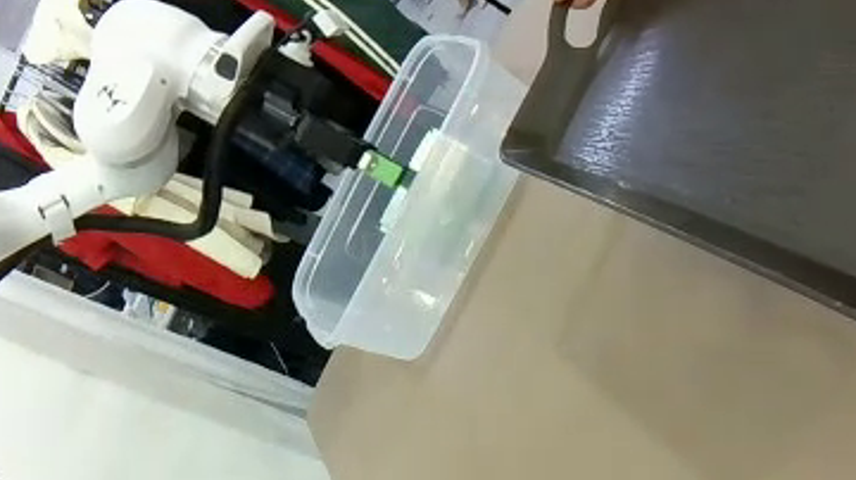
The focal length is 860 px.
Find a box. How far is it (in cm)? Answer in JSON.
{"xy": [395, 212], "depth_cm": 78.0}
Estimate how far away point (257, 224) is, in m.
2.016
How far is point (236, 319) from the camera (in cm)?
236.6
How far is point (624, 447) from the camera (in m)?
0.560
